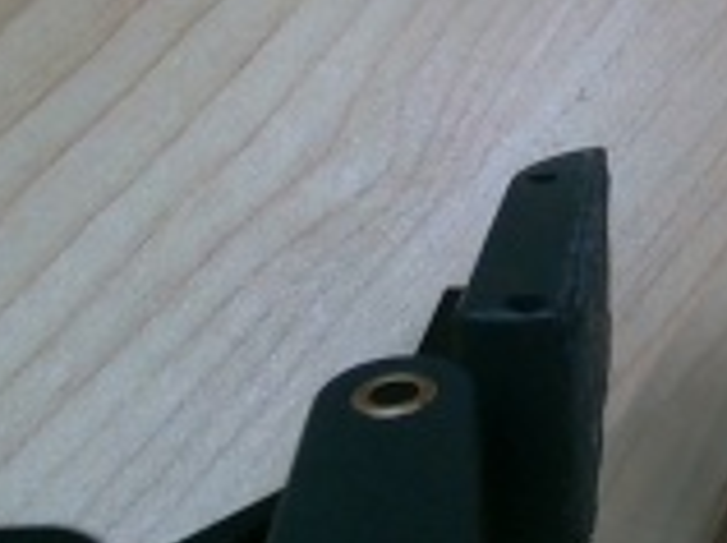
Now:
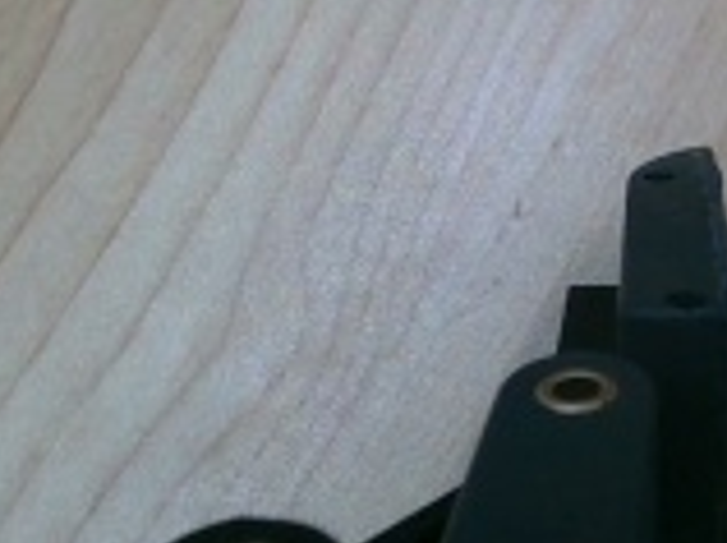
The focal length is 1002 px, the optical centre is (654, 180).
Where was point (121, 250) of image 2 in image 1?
[253, 74]
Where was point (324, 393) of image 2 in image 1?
[405, 204]
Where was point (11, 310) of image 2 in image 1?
[158, 104]
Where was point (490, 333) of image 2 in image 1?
hidden
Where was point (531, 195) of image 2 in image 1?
[593, 84]
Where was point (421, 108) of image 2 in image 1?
[512, 6]
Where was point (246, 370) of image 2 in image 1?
[343, 177]
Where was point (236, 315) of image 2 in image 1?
[341, 136]
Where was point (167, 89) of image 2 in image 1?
out of view
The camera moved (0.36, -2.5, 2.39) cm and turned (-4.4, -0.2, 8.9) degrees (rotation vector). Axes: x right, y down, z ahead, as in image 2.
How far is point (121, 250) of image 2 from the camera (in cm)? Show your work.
In image 1: (253, 74)
Lens distortion: small
Without the rotation = (253, 74) rotated by (4.4, 0.2, -8.9) degrees = (236, 60)
Parallax in y = 60 − 250 = -190 px
Pixels from centre = 60 − 180 = -120 px
Depth = (focal length × move down − pixels from centre × move ahead) / parallax = (1002 × (-2.5) − (-120) × 2.39) / (-190) = (-2505 − (-286.8)) / (-190) = -2218.2 / (-190) = 11.7 cm
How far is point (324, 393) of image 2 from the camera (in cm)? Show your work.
In image 1: (405, 204)
Lens distortion: small
Without the rotation = (405, 204) rotated by (4.4, 0.2, -8.9) degrees = (410, 165)
Parallax in y = 165 − 393 = -228 px
Pixels from centre = 165 − 180 = -15 px
Depth = (focal length × move down − pixels from centre × move ahead) / parallax = (1002 × (-2.5) − (-15) × 2.39) / (-228) = (-2505 − (-35.85)) / (-228) = -2469.15 / (-228) = 10.8 cm
